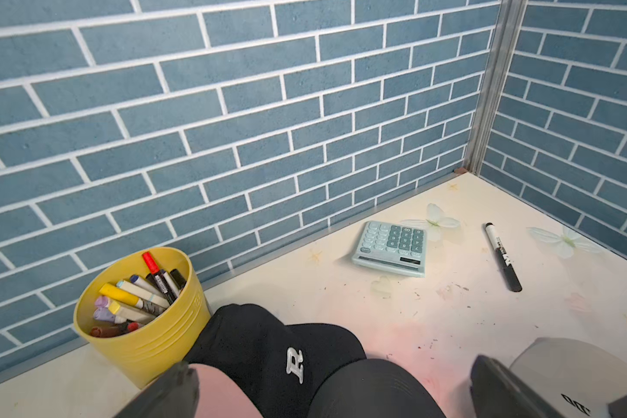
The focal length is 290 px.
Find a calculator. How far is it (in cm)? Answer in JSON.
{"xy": [390, 247], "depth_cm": 52.4}
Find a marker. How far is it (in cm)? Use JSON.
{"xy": [505, 263], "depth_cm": 50.1}
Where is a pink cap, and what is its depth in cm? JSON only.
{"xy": [228, 417], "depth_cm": 27.1}
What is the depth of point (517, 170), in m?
0.683
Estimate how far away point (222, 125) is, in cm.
41.6
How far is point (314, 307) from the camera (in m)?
0.458
